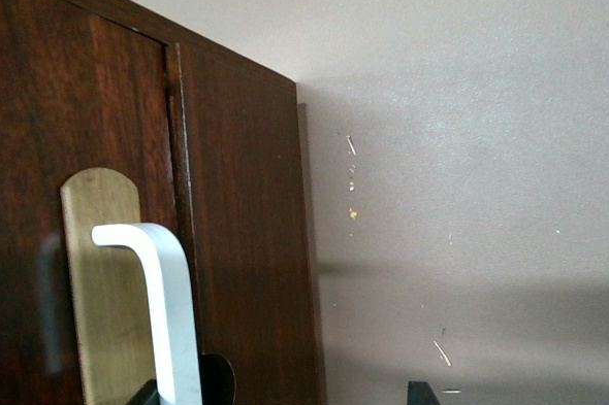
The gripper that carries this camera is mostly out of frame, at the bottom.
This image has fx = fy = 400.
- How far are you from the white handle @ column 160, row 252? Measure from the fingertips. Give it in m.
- Roughly 0.078 m.
